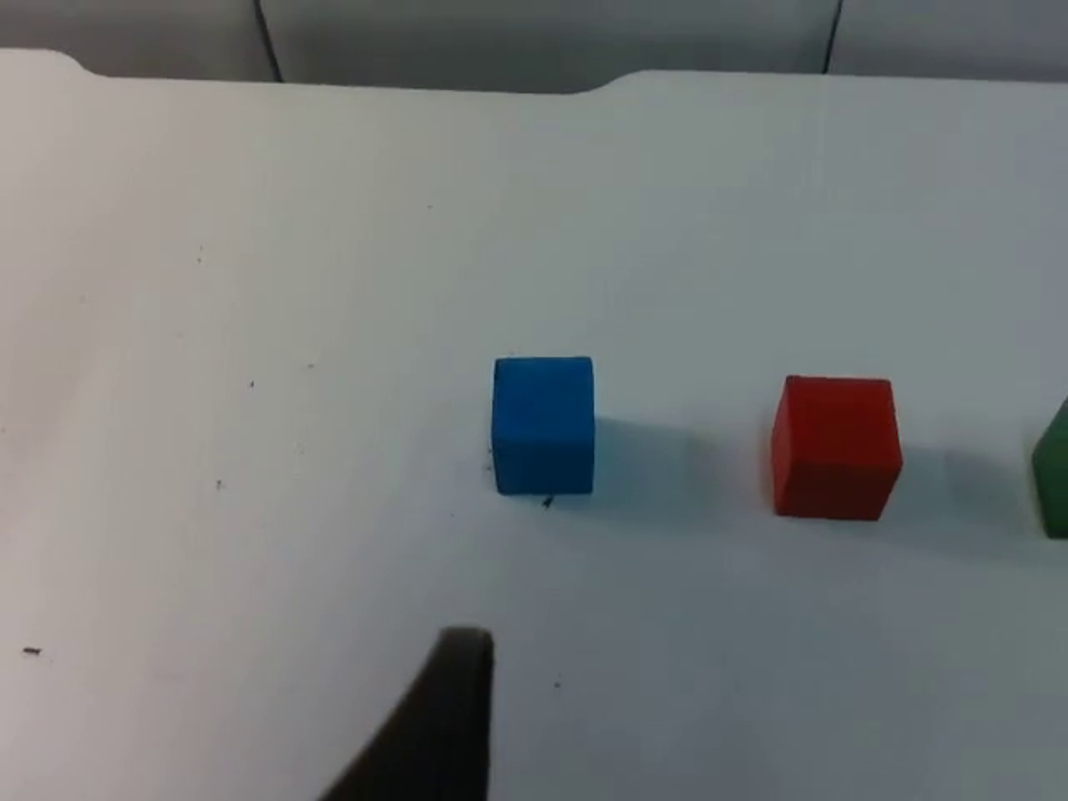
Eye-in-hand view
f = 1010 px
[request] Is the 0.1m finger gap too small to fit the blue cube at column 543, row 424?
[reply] no
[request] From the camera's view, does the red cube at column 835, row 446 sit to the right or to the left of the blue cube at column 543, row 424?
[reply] right
